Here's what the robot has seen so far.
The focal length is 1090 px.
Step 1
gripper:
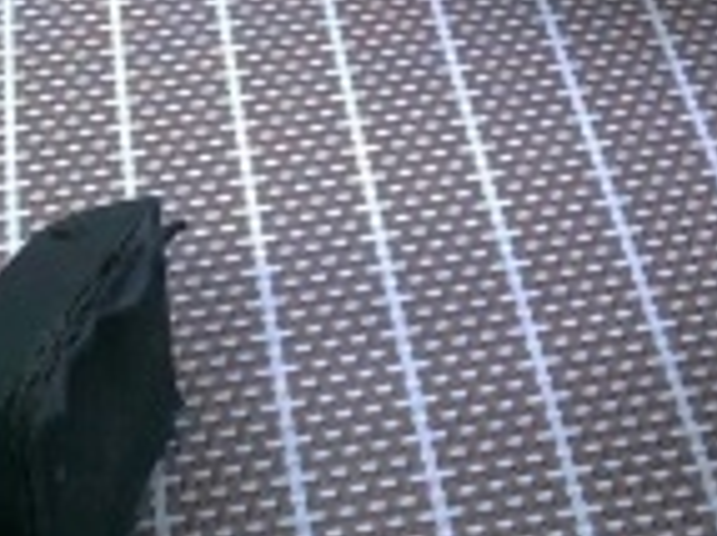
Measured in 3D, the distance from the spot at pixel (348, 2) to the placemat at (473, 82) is 1.9 centimeters.
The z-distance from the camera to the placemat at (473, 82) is 12.6 centimeters.
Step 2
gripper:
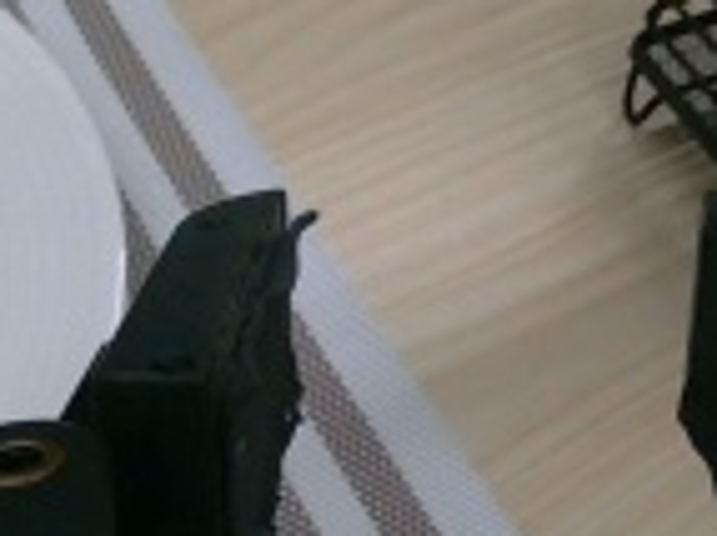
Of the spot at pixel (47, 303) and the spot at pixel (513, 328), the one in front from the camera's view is the spot at pixel (47, 303).
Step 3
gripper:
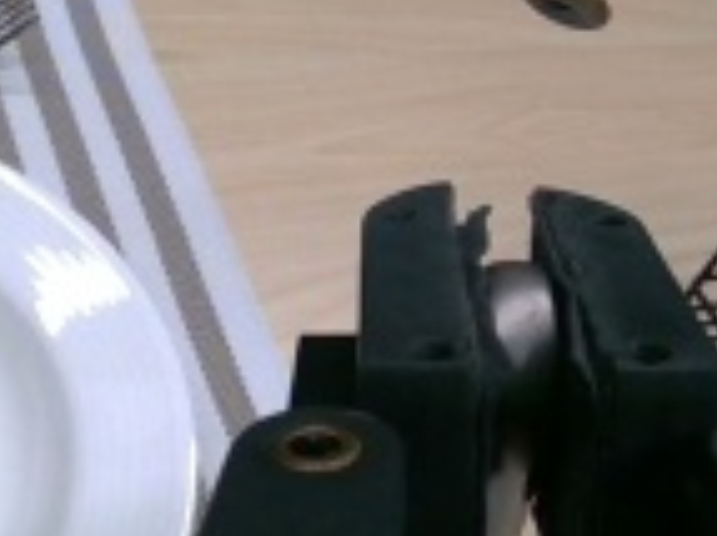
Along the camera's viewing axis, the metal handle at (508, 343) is 9.3 centimeters out.
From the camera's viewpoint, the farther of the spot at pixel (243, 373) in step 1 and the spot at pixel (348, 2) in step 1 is the spot at pixel (348, 2) in step 1.
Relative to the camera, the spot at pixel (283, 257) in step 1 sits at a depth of 11.6 centimeters.
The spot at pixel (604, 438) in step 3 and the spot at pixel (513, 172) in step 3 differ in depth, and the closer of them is the spot at pixel (604, 438) in step 3.
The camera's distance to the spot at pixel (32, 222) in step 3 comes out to 30.8 centimeters.
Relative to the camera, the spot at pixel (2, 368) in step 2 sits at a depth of 21.4 centimeters.
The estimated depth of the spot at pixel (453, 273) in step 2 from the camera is 27.0 centimeters.
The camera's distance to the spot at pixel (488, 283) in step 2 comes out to 27.0 centimeters.
